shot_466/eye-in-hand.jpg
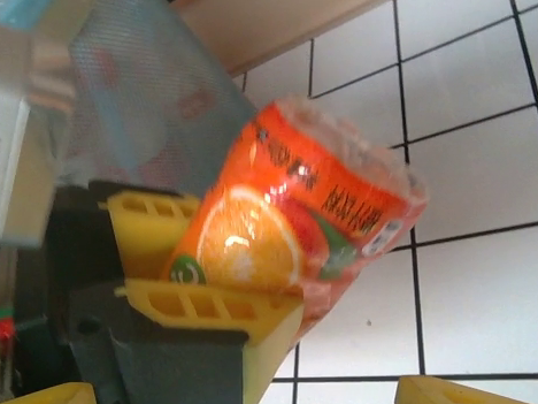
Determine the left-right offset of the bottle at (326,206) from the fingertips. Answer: 2.4 cm right
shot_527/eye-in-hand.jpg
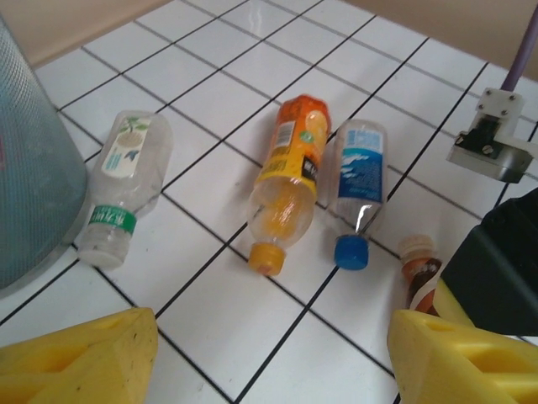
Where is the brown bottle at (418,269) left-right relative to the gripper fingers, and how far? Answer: 13.0 cm right
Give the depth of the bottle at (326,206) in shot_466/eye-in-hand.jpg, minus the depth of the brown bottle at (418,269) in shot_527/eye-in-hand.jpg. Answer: -16.3 cm
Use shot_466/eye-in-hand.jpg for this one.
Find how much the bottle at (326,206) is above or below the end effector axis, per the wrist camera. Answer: 2.2 cm up
